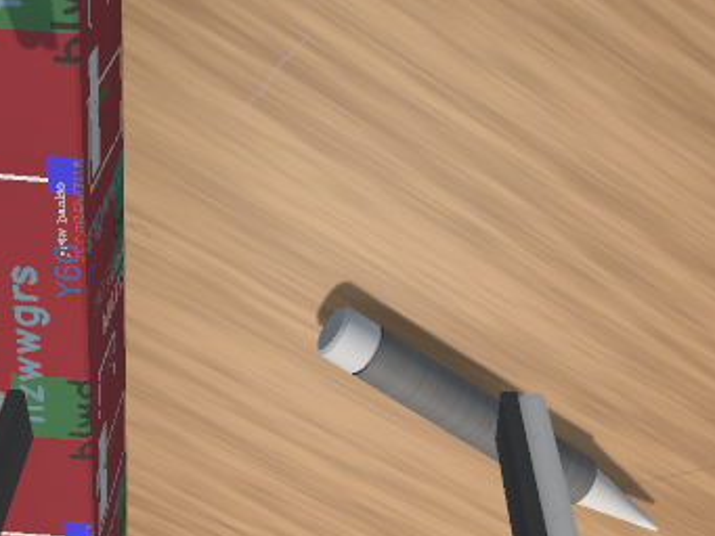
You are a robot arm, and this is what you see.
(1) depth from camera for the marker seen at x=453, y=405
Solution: 26.5 centimetres.
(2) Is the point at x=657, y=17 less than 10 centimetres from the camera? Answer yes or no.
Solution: No.
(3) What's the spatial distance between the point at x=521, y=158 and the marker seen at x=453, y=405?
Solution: 6.4 centimetres.
